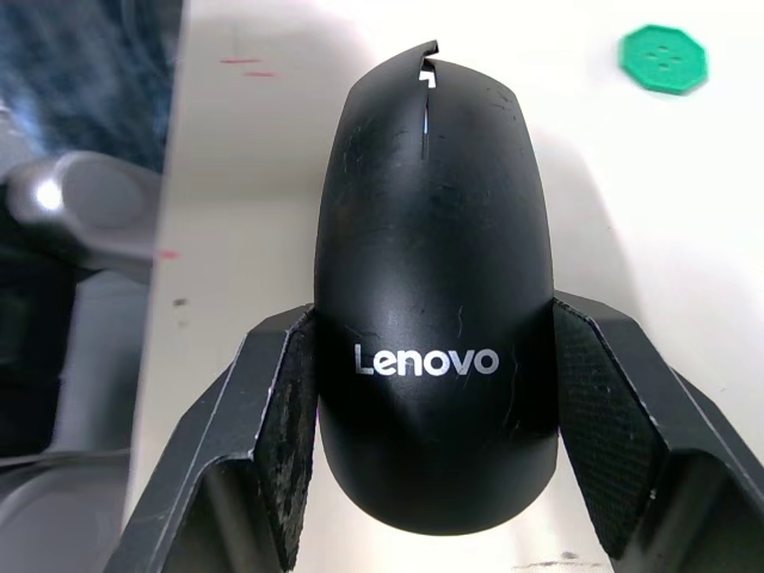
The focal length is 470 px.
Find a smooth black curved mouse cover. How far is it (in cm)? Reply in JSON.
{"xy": [436, 373], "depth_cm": 7.9}
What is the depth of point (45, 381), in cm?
30.2
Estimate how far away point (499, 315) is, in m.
0.083
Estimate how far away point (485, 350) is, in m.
0.080
